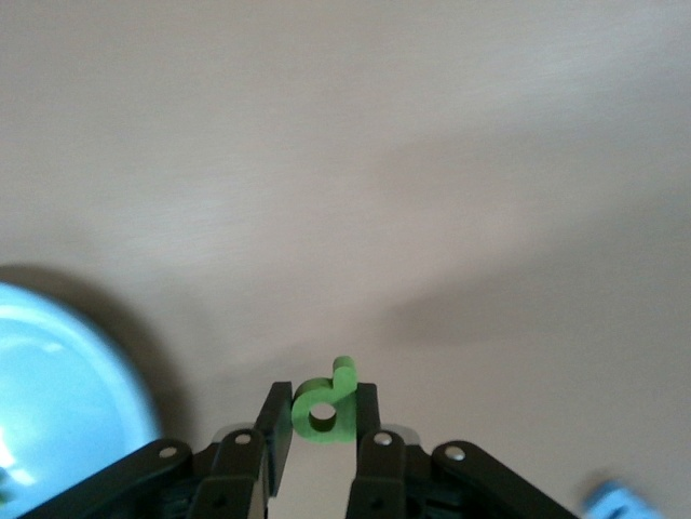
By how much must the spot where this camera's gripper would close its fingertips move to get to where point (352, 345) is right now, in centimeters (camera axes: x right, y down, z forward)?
(1.2, -1.8, 6.6)

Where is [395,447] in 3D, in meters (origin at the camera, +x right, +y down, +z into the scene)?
(0.013, 0.050, 0.114)

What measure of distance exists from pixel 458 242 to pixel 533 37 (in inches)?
4.00

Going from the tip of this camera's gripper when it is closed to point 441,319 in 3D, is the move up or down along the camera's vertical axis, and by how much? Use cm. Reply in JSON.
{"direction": "up", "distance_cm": 3.3}

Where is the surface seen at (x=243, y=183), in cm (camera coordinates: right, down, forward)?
(-5.5, -4.2, 21.8)

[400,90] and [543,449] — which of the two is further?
[543,449]

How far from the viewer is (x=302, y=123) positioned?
20.9cm

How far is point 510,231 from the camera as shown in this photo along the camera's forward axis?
0.211 meters

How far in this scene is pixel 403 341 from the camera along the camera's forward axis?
0.745 ft

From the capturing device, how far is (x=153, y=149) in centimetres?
21.8

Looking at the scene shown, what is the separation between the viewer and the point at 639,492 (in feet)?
0.764

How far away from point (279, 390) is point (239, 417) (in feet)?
0.353

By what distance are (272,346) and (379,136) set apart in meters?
0.126

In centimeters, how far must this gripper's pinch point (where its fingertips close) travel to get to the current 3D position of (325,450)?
9.1

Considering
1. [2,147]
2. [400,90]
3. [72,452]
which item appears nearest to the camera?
[400,90]

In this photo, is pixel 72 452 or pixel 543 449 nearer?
pixel 543 449

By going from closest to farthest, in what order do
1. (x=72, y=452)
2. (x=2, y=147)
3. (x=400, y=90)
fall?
(x=400, y=90) < (x=2, y=147) < (x=72, y=452)

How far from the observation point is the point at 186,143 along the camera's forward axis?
0.216 metres

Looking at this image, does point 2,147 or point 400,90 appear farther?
point 2,147

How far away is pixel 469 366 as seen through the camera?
0.744 feet

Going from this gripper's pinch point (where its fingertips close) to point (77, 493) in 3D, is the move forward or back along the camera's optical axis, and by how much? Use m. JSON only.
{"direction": "back", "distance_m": 0.071}

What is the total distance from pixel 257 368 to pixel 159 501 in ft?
0.433

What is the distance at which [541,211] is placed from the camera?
20.8cm

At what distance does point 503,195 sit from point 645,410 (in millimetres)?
141

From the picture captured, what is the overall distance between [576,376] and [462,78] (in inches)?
6.51

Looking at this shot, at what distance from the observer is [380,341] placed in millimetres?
228

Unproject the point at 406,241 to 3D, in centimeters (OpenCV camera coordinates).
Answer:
(3.0, -1.2, 21.7)
